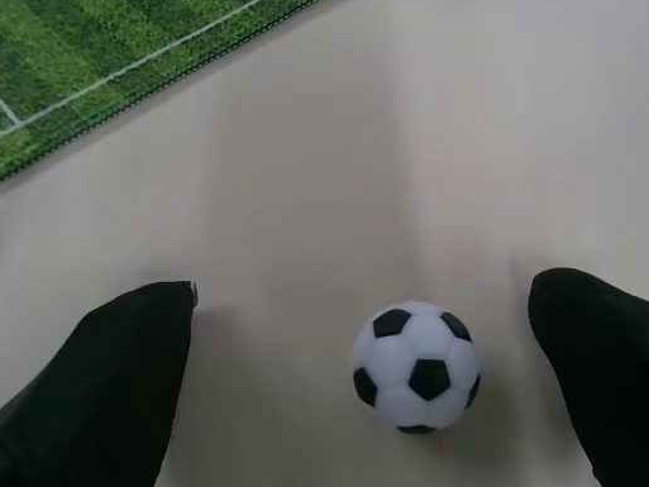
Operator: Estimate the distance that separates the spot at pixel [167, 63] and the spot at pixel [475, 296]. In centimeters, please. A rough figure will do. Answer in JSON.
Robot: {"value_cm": 10}
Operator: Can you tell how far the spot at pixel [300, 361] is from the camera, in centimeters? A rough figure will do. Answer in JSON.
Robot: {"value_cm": 10}
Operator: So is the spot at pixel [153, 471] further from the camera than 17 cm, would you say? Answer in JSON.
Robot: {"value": false}
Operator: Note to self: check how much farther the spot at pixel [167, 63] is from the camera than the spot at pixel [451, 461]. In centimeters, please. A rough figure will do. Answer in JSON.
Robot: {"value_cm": 5}
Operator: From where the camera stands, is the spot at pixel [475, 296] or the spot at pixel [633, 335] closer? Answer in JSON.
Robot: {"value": "spot at pixel [633, 335]"}
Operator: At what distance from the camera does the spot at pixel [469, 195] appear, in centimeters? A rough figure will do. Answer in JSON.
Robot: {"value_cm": 12}
